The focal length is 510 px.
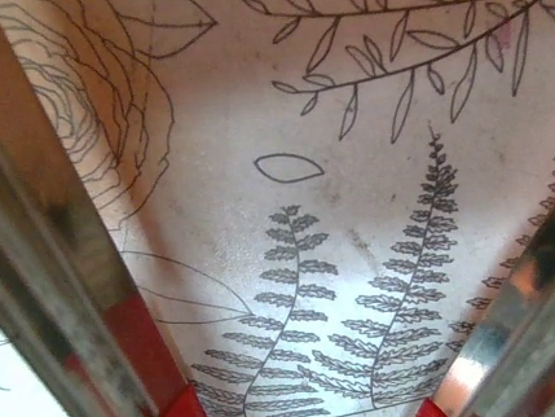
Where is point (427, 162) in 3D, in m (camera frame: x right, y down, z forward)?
(0.020, -0.006, 0.068)

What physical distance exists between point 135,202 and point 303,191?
2.4cm

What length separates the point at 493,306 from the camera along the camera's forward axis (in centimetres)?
8.0

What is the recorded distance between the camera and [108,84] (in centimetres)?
6.4

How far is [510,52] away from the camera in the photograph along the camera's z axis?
0.196 ft

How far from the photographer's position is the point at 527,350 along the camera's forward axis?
0.228ft

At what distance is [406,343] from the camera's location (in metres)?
0.086

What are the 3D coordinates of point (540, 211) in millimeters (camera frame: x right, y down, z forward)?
(38, 0, 71)

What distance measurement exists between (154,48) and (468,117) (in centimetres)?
4.0

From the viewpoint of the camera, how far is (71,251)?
62 mm

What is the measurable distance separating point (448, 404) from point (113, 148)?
7.1 cm

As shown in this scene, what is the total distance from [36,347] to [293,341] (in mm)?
43

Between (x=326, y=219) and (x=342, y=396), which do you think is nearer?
(x=326, y=219)

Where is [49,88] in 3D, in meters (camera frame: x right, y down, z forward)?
(-0.028, -0.015, 0.065)

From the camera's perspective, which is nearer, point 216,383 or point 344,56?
point 344,56

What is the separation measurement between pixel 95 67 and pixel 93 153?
12mm

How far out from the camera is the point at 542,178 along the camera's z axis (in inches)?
2.69

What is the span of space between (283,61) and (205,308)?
0.042 meters

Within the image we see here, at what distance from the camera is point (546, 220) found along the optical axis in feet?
0.234

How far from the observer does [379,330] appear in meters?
0.085
